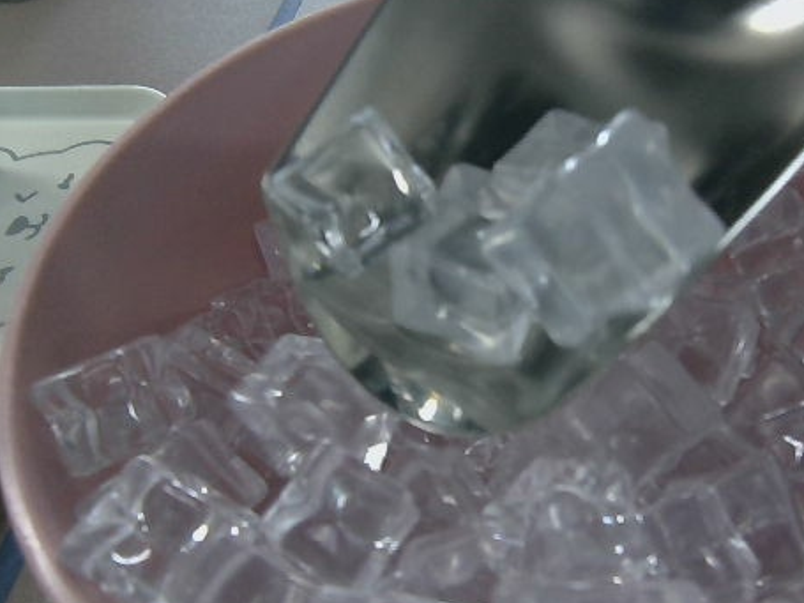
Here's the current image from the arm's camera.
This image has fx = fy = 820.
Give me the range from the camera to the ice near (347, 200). 142 millimetres or so.
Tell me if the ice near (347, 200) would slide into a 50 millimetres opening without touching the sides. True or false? True
